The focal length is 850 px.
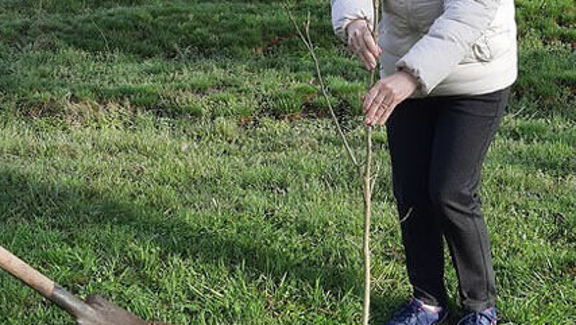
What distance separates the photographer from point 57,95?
21.9 ft

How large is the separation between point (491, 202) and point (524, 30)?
4.45m

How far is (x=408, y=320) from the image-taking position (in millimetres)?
3332

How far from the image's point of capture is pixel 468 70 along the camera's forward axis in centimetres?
282

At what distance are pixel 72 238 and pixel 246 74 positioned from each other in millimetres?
3463

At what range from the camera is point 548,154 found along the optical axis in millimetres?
5435

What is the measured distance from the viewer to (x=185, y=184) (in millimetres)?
4884

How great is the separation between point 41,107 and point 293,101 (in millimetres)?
1976

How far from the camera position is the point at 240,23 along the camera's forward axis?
8639mm

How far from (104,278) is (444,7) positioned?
1.93 metres

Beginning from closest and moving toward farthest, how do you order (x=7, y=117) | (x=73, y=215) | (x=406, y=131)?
(x=406, y=131), (x=73, y=215), (x=7, y=117)

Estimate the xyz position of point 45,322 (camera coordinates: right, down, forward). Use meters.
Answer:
(-0.96, 0.63, 3.35)

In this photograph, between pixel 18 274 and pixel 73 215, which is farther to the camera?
pixel 73 215

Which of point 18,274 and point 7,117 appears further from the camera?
point 7,117

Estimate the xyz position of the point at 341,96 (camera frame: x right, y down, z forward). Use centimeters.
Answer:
(43, -53, 671)

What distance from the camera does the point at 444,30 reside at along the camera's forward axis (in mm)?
2600

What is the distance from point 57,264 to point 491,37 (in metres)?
2.16

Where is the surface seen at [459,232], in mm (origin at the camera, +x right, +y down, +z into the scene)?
(612, 249, 3056)

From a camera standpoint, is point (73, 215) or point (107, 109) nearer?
point (73, 215)

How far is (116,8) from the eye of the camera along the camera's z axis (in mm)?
9261

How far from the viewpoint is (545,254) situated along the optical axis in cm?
397

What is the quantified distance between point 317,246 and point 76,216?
1295 millimetres

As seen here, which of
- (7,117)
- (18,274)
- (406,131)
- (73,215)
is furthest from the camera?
(7,117)
